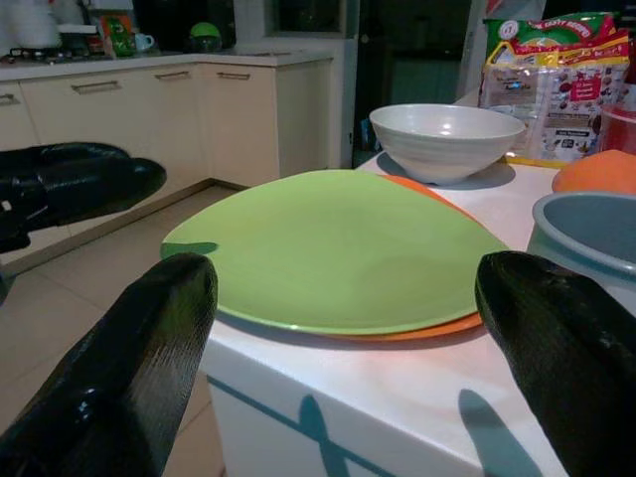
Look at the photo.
### From where this photo was taken, how far away is point (383, 217)? Report lengths in centimetres.
33.8

### How far is the orange plate at (438, 327) from where the picture was taken? Report lengths in centimetres.
20.6

### Which of the two, point (577, 406) or point (321, 217), is further from the camera?
point (321, 217)

### Can you tell me which is farther away, point (547, 35) or point (472, 169)?
point (547, 35)

### camera to point (349, 254) distance pls
Report lengths in centimetres.
29.0

